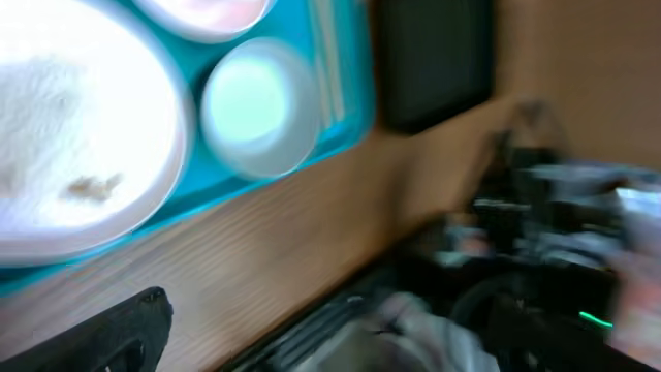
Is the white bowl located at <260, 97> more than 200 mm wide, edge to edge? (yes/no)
no

